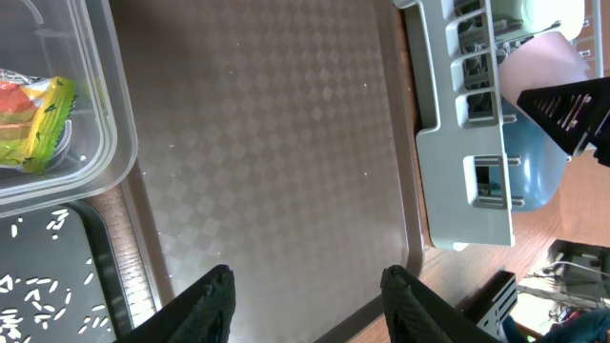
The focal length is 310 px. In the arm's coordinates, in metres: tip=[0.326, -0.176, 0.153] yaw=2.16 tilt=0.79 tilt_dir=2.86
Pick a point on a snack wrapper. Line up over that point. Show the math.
Snack wrapper: pixel (36, 98)
Spot straight below the gripper: (169, 221)
Offset right in the picture ~ -0.074 m
Offset up in the picture ~ 0.073 m
Picture right, in the arm's axes = (cos(yaw), sin(yaw)) = (cos(2.16), sin(2.16)) = (-0.556, 0.831)
Picture up, in the arm's axes = (-sin(yaw), cos(yaw)) = (-0.831, -0.556)
Move = offset right * picture right + offset up * picture up = -0.074 * (-0.556, 0.831) + 0.073 * (-0.831, -0.556) = (-0.020, -0.102) m
Goal = tip + move = (0.326, -0.176) + (-0.020, -0.102) = (0.306, -0.278) m
Length of the move = sqrt((-0.020)**2 + (-0.102)**2) = 0.104 m
Already lined up (within 0.02 m)? 0.104 >= 0.02, so no
